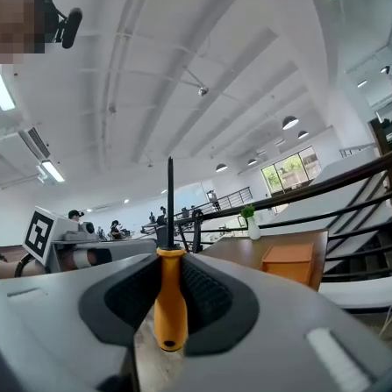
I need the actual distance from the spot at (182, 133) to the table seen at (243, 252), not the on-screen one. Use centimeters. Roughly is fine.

471 centimeters

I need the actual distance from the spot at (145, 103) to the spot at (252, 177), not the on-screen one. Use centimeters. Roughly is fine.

674 centimeters

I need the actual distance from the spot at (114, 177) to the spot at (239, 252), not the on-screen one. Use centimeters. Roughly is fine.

544 centimeters

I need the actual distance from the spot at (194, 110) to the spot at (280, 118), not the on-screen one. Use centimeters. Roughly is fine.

448 centimeters

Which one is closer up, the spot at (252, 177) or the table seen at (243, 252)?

the table seen at (243, 252)

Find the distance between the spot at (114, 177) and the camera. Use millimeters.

4812 millimeters

